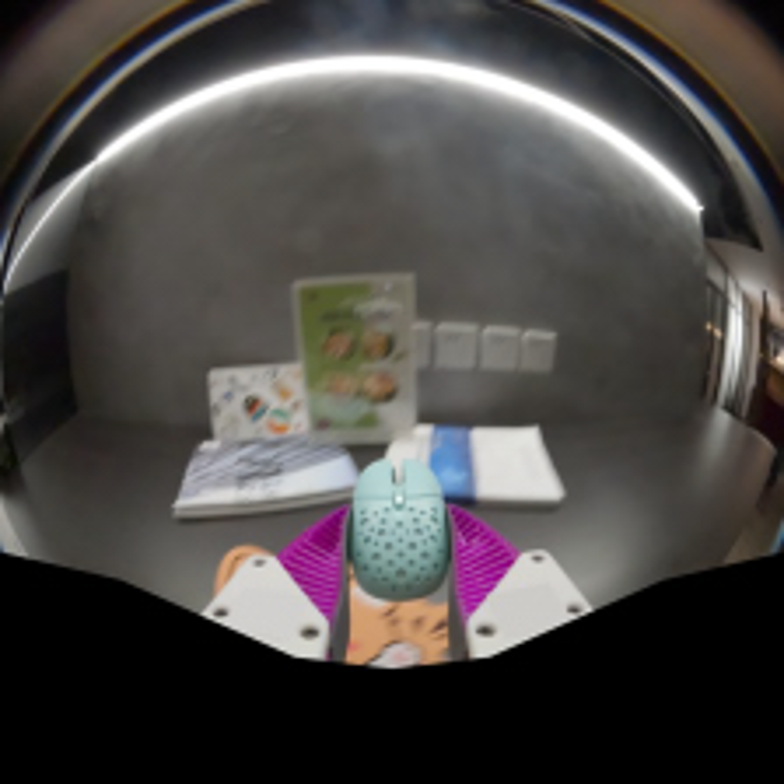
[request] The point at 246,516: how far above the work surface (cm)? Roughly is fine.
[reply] Approx. 0 cm
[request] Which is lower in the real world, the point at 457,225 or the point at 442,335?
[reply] The point at 442,335
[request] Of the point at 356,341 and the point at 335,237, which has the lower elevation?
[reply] The point at 356,341
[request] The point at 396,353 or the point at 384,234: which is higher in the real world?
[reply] The point at 384,234
